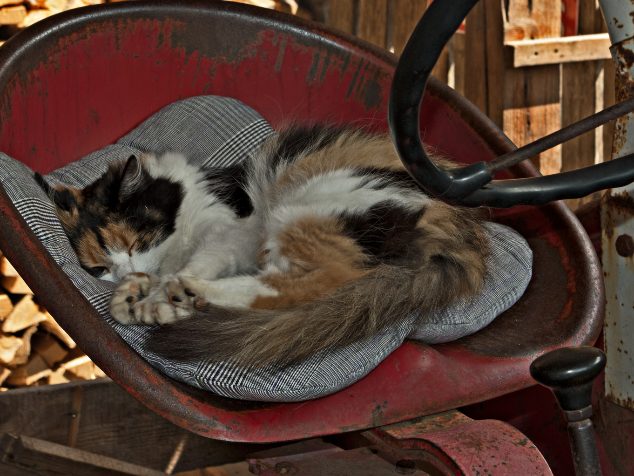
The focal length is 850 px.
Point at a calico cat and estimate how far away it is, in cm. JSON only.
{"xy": [271, 247], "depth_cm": 64.7}
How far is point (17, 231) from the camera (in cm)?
53.9
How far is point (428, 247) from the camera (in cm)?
61.3
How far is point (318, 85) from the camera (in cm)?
81.3
